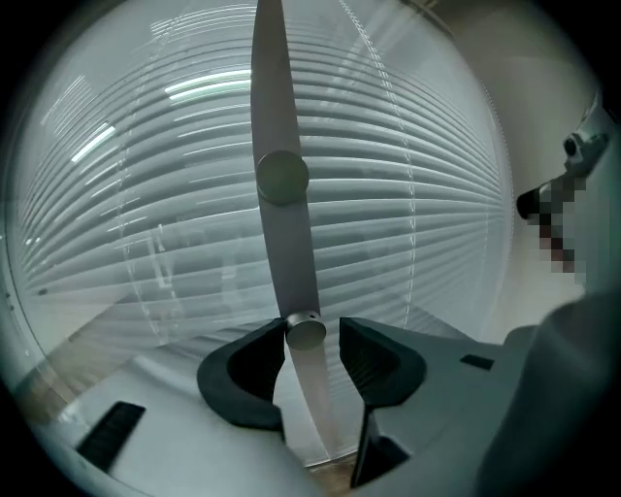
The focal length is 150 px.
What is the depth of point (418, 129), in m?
0.159
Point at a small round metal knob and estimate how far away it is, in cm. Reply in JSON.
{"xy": [308, 334], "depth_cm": 9.6}
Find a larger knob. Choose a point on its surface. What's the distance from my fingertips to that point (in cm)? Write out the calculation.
Where the fingertips would meet: at (321, 315), depth ≈ 11.0 cm
Larger knob: at (282, 177), depth ≈ 7.4 cm
Forward = object depth - fingertip depth = 7.4 - 11.0 = -3.6 cm
Right of the fingertips ≈ -2.4 cm
Down from the fingertips ≈ -9.2 cm
Distance = √(forward² + right² + down²) = √((-3.6)² + (-2.4)² + (-9.2)²) = 10.2 cm
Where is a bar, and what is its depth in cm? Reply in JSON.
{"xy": [277, 116], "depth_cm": 9.6}
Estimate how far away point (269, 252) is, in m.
0.094
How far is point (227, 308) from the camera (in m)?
0.124
